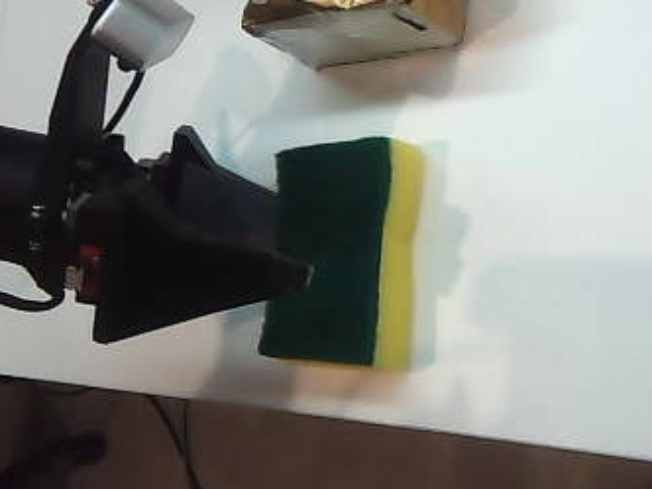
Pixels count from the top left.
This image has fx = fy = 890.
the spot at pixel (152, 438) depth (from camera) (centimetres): 178.6
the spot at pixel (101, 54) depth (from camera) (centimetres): 37.6
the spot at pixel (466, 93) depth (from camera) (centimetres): 40.4
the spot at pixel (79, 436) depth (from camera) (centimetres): 192.3
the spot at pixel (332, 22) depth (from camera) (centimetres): 40.6
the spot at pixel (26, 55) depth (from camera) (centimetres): 70.2
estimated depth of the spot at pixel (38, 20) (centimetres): 69.6
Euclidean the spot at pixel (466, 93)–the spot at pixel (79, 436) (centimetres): 168.7
